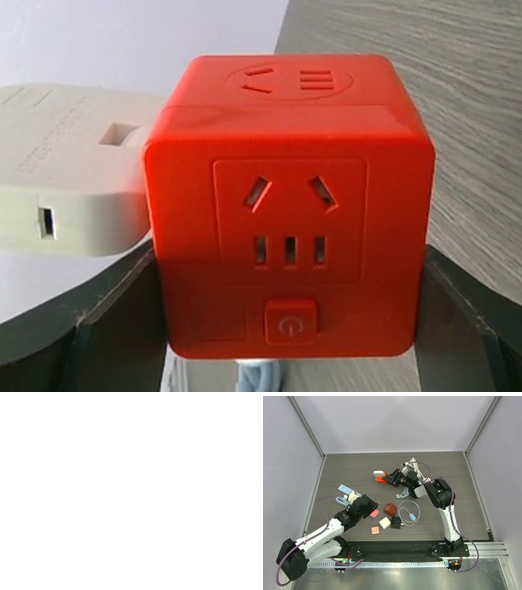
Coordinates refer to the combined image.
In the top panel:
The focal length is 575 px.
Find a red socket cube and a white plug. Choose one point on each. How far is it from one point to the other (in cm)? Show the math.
Red socket cube: pixel (290, 203), depth ≈ 11.7 cm
White plug: pixel (31, 170), depth ≈ 12.5 cm
Gap across the image ≈ 5.7 cm
Depth gap = 12.5 − 11.7 = 0.8 cm
Straight-line distance = √(gap across the image² + depth gap²) = √(5.7² + 0.8²) = 5.8 cm
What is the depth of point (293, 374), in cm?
36.3
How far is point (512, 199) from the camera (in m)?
0.197
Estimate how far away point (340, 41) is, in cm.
41.1
